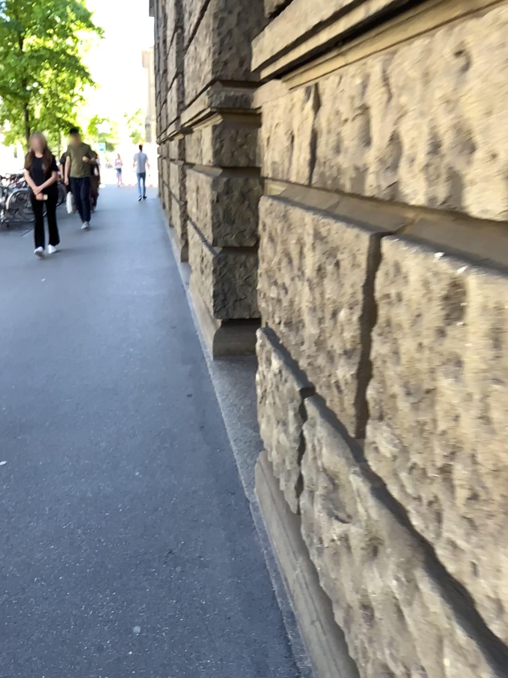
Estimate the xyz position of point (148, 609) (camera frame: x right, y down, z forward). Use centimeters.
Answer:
(-34, 87, 182)

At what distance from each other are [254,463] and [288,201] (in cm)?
127

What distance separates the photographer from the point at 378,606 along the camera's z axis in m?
1.12

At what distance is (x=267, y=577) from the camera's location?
1960 mm

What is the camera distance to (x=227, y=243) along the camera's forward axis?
3.87m

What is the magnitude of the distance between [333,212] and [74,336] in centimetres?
351

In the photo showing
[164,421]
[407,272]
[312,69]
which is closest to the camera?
[407,272]

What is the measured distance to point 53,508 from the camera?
233 centimetres

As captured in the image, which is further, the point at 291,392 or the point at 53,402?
the point at 53,402

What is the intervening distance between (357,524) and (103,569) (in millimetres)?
1151

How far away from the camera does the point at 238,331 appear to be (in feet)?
13.1

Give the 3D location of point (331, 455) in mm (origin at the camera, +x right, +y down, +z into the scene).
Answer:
(185, 289, 1385)

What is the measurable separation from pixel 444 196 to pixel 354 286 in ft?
1.26

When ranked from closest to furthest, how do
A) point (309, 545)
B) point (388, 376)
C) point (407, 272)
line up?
point (407, 272) < point (388, 376) < point (309, 545)

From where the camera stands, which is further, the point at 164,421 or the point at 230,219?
the point at 230,219

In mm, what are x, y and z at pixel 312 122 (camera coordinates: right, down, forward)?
(143, -538, 1419)

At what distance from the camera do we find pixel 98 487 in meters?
2.48

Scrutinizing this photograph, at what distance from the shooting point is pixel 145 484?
2.51 m

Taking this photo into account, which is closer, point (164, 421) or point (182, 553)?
point (182, 553)

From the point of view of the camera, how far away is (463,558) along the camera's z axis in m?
0.79

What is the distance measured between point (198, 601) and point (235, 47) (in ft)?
10.1

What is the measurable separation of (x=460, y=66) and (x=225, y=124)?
320cm

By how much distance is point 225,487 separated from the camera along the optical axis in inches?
98.6
